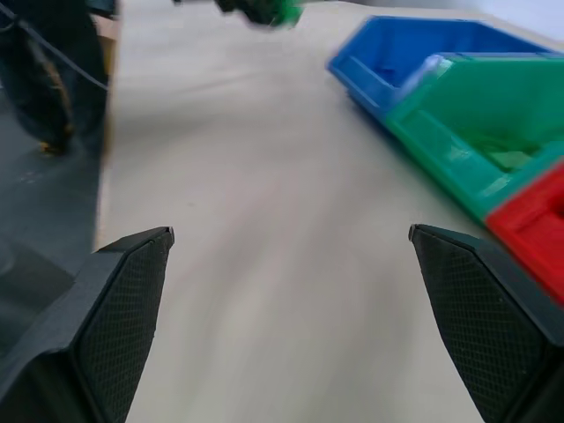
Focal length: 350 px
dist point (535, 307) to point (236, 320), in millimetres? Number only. 133
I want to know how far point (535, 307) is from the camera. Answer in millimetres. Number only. 61
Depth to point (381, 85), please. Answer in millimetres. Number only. 301
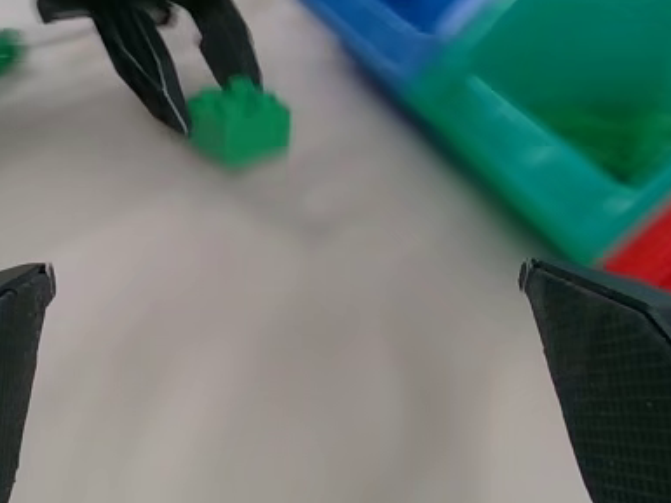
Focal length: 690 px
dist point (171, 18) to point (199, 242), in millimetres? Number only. 136
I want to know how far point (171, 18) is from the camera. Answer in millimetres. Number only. 324
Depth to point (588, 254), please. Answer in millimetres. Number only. 240
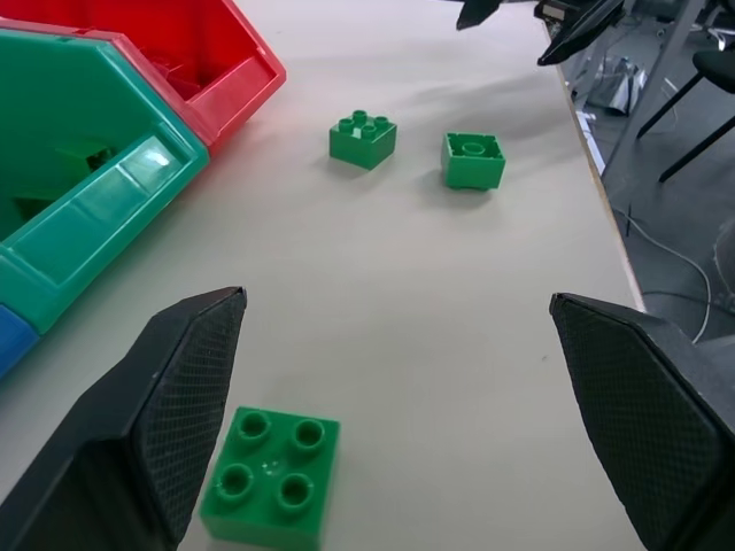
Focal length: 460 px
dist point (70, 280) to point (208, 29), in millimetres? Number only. 224
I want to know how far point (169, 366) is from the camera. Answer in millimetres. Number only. 65
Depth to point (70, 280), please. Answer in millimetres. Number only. 162
